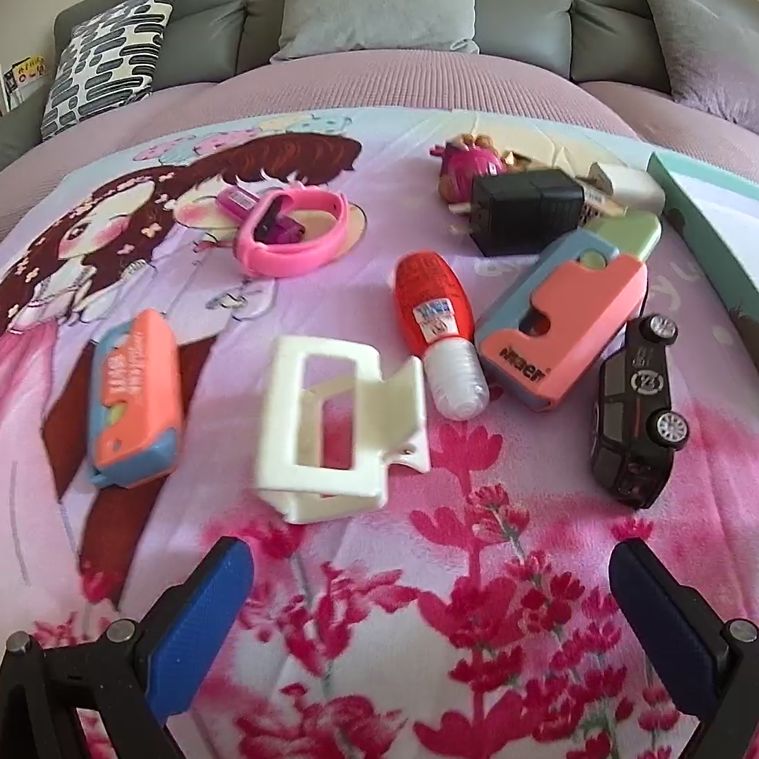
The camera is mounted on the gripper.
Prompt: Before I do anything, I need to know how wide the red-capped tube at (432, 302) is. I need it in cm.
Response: 2.4 centimetres

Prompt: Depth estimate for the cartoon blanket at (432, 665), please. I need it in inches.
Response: It's roughly 3.9 inches from the lens.

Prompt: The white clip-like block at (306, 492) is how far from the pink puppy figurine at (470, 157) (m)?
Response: Around 0.190 metres, point to point.

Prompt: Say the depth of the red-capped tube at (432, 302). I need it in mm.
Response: Estimated at 151 millimetres.

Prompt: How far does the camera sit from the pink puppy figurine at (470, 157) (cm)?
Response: I'd say 19.3 centimetres.

